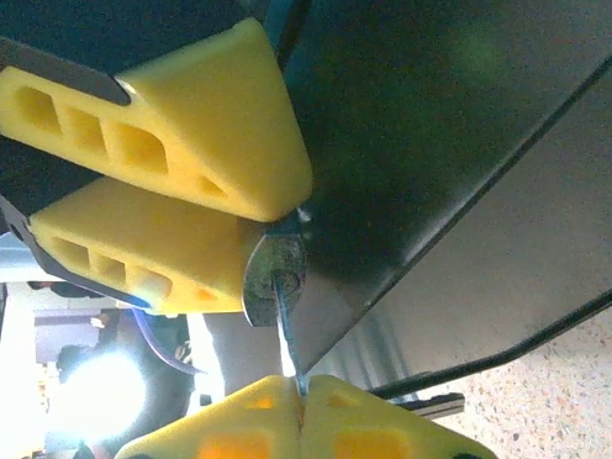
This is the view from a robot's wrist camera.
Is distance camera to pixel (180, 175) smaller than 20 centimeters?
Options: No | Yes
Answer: Yes
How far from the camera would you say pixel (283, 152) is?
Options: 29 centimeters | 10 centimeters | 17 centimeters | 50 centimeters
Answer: 10 centimeters
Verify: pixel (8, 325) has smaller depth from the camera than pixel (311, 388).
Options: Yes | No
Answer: No
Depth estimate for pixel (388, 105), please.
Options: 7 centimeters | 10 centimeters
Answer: 10 centimeters
